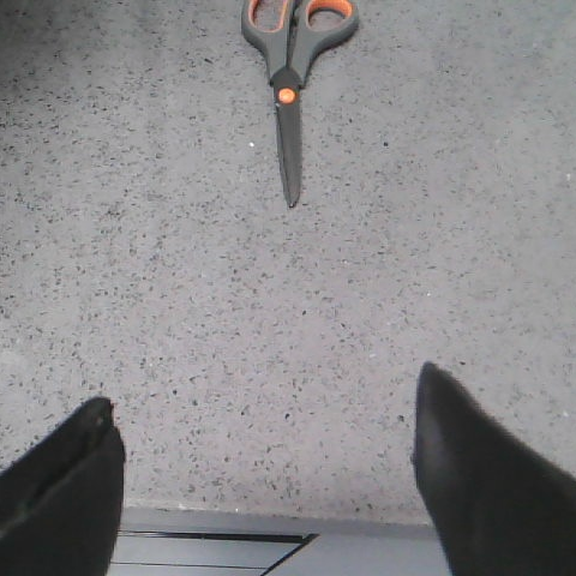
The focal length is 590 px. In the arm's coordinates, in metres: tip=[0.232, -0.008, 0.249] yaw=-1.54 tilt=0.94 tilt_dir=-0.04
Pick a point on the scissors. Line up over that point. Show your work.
Scissors: pixel (289, 47)
Spot straight below the gripper: (240, 551)
Error right in the image ≈ 0.029 m
Error up in the image ≈ 0.304 m
Image right, in the arm's axes = (cos(yaw), sin(yaw)) = (cos(-1.54), sin(-1.54)) = (0.031, -1.000)
Image up, in the arm's axes = (-sin(yaw), cos(yaw)) = (1.000, 0.031)
Move = error right × image right + error up × image up = 0.029 × (0.031, -1.000) + 0.304 × (1.000, 0.031) = (0.305, -0.020) m
Target = tip + move = (0.232, -0.008) + (0.305, -0.020) = (0.537, -0.028) m
Length of the move = √(0.305² + (-0.020)²) = 0.306 m
Lined up to begin with (within 0.02 m)? 0.306 ≥ 0.02, so no
